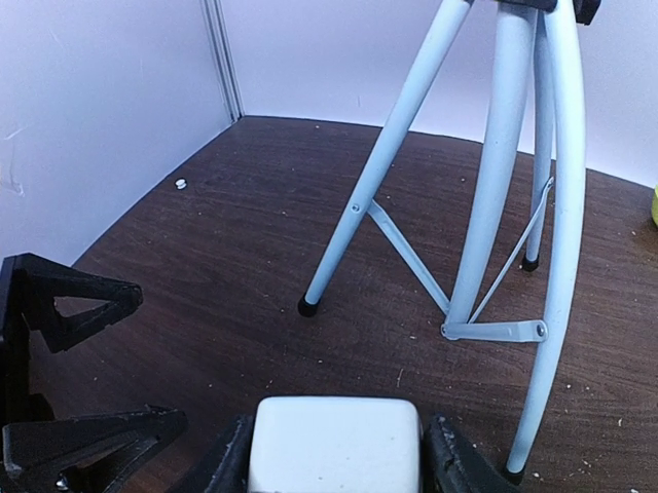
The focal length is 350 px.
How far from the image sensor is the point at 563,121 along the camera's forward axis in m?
0.110

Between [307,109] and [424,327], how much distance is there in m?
0.553

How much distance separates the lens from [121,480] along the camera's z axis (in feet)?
0.351

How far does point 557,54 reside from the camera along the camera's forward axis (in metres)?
0.101

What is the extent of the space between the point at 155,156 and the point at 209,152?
0.110 meters

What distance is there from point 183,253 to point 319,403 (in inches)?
15.85

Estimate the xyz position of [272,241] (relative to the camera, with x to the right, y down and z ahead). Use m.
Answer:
(-0.076, -0.003, 0.428)

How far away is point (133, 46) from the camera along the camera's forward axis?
0.484 metres

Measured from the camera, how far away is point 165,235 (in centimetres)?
46.0

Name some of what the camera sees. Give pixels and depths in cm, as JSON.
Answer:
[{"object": "silver tripod", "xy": [483, 204], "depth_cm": 18.9}]

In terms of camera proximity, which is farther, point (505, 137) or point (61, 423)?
point (505, 137)

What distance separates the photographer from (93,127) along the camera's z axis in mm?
466

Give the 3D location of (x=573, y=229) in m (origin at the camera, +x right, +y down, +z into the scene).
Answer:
(0.101, -0.006, 0.124)

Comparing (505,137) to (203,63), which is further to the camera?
(203,63)

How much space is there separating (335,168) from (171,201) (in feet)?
0.886

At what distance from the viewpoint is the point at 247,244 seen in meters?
0.429

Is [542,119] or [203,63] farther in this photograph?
[203,63]

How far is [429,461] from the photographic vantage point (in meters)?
0.076
